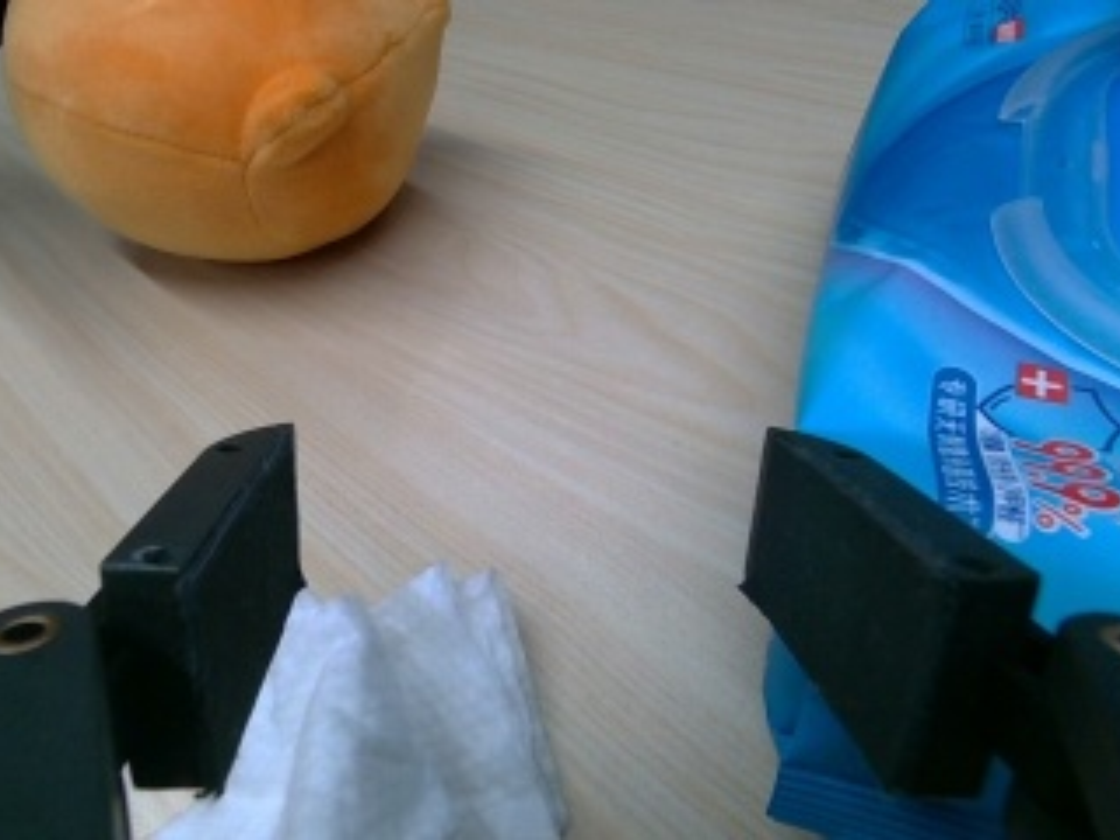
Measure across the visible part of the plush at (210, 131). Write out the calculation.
Real span ~ 12.5 cm
Edge pixels: (22, 131), (421, 131)
Span in the image = 421 - 22 = 399 px
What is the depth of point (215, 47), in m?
0.207
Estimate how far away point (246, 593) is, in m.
0.082
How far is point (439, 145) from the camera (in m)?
0.325
